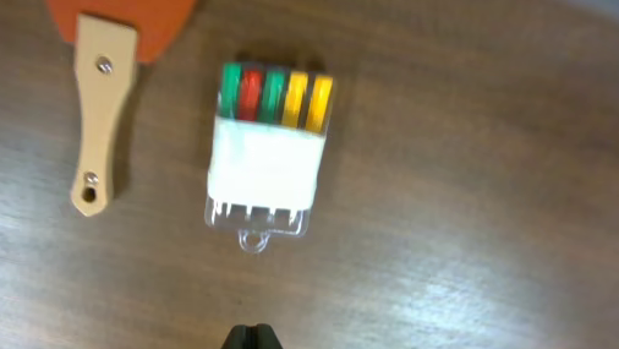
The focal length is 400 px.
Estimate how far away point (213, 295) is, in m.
0.323
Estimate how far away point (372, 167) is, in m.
0.279
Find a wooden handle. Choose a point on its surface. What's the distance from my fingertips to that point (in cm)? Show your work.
Where the fingertips would meet: at (251, 345), depth: about 9.5 cm
Wooden handle: at (105, 43), depth: about 23.3 cm
Ahead = object depth - fingertip depth = 23.3 - 9.5 = 13.8 cm
Right of the fingertips: about -8.7 cm
Down from the fingertips: about -12.8 cm
Straight-line distance = sqrt(ahead^2 + right^2 + down^2) = sqrt(13.8^2 + (-8.7)^2 + (-12.8)^2) = 20.7 cm
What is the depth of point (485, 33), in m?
0.245
